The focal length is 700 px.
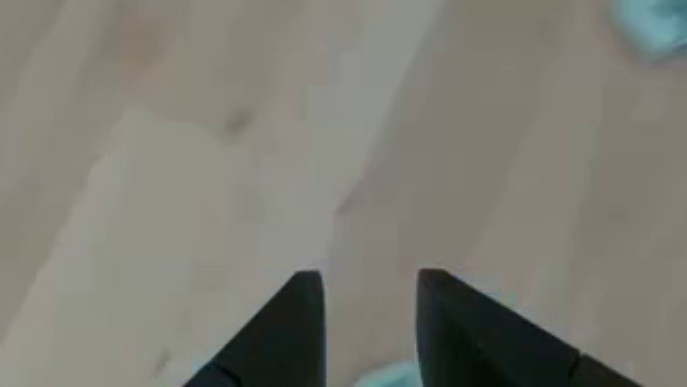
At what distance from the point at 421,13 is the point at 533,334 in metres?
0.211

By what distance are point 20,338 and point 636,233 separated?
0.223 m

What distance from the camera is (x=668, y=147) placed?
0.263 meters

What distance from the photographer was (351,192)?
0.844 ft

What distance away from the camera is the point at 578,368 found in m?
0.074

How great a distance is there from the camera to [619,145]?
0.864ft

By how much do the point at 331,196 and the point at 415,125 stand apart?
0.042 metres

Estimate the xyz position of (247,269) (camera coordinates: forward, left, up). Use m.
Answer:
(0.250, 0.035, -0.027)

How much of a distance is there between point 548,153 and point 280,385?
0.212 m

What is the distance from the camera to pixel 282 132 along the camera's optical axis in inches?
10.33

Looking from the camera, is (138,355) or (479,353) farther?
(138,355)

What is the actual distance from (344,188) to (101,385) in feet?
0.362

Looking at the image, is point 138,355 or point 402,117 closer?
point 138,355

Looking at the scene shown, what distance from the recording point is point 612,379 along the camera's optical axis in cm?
7.2

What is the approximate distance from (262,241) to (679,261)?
148mm

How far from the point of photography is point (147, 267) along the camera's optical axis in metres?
0.249

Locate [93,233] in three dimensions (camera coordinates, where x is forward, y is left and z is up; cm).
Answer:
(25.2, 9.3, -1.5)

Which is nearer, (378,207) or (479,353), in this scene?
(479,353)

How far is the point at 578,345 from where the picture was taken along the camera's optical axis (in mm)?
245

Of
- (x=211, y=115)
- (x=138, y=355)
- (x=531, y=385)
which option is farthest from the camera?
(x=211, y=115)

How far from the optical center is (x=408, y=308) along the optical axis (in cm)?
24.7

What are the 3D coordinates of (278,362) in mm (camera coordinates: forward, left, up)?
(74, 7, -18)

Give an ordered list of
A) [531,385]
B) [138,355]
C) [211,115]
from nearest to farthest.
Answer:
[531,385] → [138,355] → [211,115]
